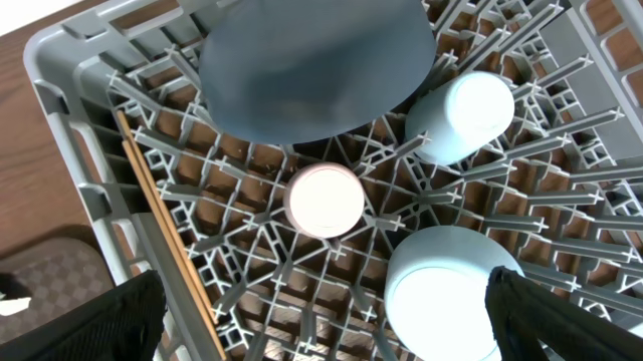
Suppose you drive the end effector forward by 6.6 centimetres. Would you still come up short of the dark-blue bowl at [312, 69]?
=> Yes.
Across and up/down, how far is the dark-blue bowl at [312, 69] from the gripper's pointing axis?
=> 0.5 centimetres to the left; 4.8 centimetres up.
